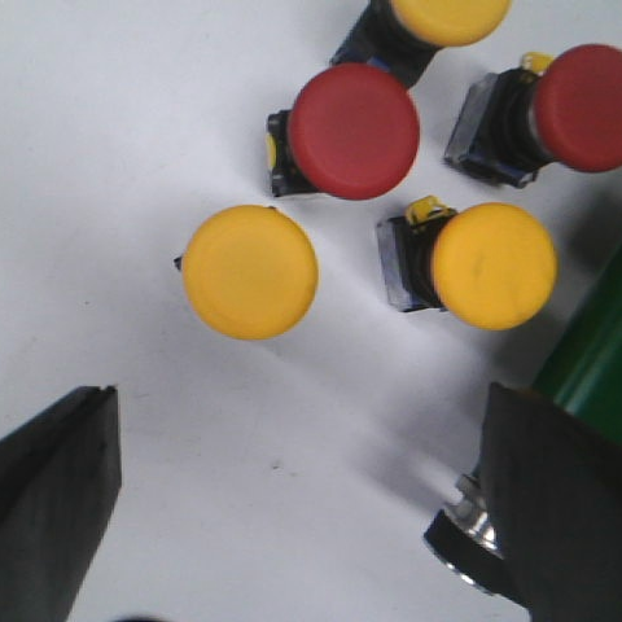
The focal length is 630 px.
The answer for where the red button near 354,123 is vertically in the image relative to the yellow push button near 441,22 is down.
Answer: to be horizontally centred in the photo, the yellow push button near 441,22 moves left.
